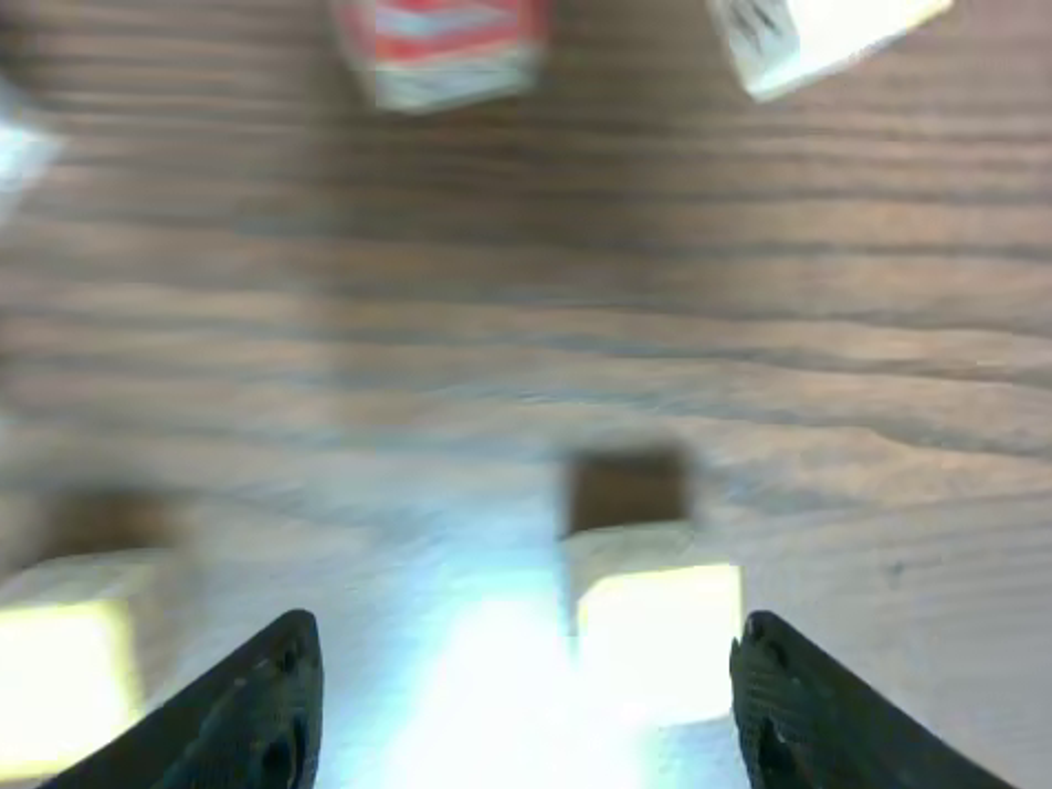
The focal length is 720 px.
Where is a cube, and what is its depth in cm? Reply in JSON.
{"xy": [657, 593], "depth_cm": 14.3}
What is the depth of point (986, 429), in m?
0.177
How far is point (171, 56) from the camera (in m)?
0.149
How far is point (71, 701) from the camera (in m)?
0.135
